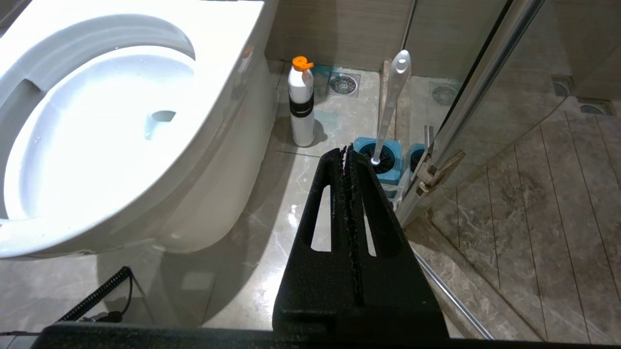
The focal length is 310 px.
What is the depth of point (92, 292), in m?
0.685
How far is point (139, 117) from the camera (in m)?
0.631
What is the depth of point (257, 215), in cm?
77.3
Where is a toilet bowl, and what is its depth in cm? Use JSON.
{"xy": [138, 92], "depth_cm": 62.0}
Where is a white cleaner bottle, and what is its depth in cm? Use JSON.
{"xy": [301, 75], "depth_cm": 66.5}
